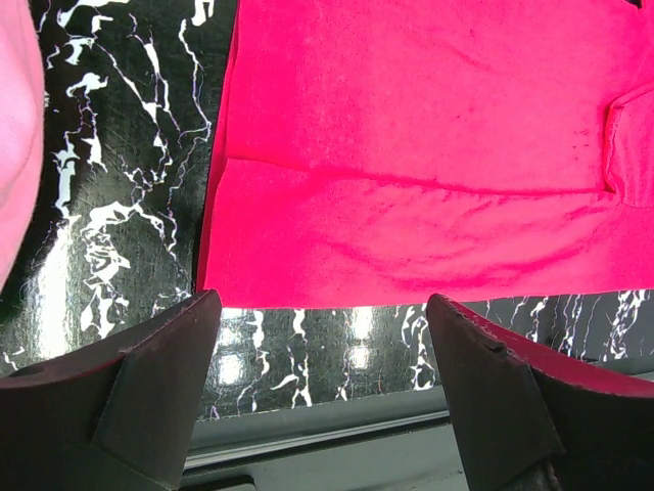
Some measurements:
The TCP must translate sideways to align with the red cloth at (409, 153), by sixty-eight millimetres to the right.
